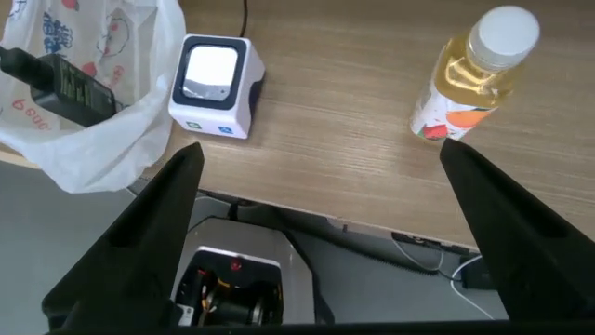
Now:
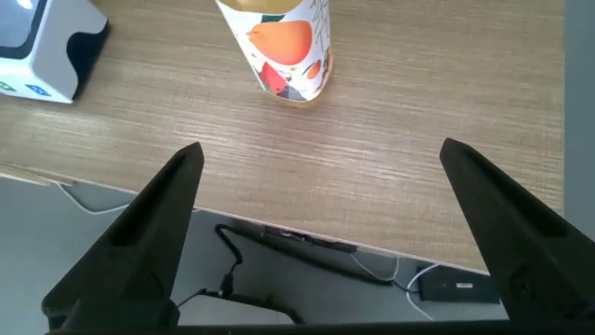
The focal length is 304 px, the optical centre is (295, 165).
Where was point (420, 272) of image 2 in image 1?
[464, 263]
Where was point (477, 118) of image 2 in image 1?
[581, 157]
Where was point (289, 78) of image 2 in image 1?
[453, 133]
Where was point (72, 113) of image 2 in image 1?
[245, 146]
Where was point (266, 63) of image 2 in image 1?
[443, 125]
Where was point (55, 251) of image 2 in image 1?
hidden
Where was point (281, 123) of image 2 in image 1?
[425, 158]
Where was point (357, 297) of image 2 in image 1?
[406, 285]
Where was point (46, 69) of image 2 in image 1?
[240, 116]
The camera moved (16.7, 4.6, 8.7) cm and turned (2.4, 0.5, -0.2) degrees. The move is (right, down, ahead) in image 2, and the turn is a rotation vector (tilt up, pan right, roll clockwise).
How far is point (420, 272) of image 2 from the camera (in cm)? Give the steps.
In image 1: (464, 263)
Lens distortion: small
Corrected for the turn = (464, 263) rotated by (-2.4, -0.5, 0.2) degrees = (463, 277)
Shift in x = 463 - 420 = 43 px
Pixels from centre = 463 - 295 = 168 px
Depth = (focal length * move right - pixels from centre * move ahead) / shift = (304 * 16.7 - 168 * 8.7) / 43 = (5076.8 - 1461.6) / 43 = 3615.2 / 43 = 84.1 cm
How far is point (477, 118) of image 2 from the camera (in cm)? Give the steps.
In image 1: (581, 157)
Lens distortion: small
Corrected for the turn = (581, 157) rotated by (-2.4, -0.5, 0.2) degrees = (576, 171)
Shift in x = 576 - 477 = 99 px
Pixels from centre = 576 - 295 = 281 px
Depth = (focal length * move right - pixels from centre * move ahead) / shift = (304 * 16.7 - 281 * 8.7) / 99 = (5076.8 - 2444.7) / 99 = 2632.1 / 99 = 26.6 cm
